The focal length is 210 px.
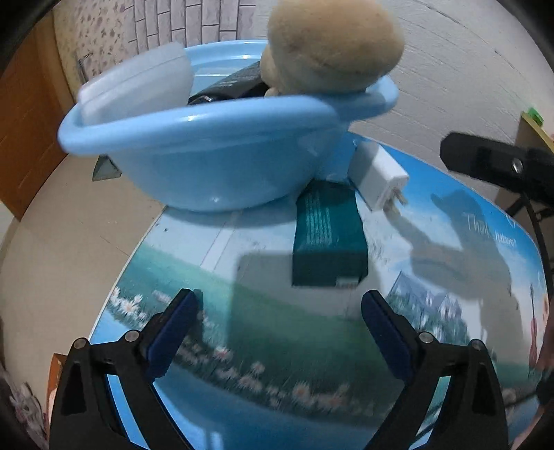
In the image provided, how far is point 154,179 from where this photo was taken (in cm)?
9.2

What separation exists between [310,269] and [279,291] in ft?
0.072

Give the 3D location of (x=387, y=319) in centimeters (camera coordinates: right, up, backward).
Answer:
(4.9, -3.8, -8.1)

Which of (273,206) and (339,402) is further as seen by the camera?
(273,206)

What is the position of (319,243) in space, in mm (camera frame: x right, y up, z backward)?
(24, -5, -124)

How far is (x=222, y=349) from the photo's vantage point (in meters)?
0.101

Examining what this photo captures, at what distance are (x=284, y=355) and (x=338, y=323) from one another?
1.39 inches

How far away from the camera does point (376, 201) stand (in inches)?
6.08

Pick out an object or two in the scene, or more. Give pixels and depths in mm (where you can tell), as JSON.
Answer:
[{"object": "clear plastic box", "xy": [139, 87]}, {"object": "light blue basin", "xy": [194, 156]}, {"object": "white charger plug", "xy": [379, 177], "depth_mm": 143}, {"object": "table", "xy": [433, 242], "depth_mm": 149}, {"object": "dark green box", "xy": [327, 232], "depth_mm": 128}, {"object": "tan plush toy", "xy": [329, 45]}]

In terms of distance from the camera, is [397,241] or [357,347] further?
[397,241]

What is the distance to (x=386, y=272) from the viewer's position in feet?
0.431

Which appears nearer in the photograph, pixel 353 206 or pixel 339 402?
pixel 339 402

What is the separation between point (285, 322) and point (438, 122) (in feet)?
2.320

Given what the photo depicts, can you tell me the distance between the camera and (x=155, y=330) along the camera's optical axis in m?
0.070

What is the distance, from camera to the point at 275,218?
14.7cm

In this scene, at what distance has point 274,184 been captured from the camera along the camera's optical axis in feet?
0.383

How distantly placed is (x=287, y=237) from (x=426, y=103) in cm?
64.3

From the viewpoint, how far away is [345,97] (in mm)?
72
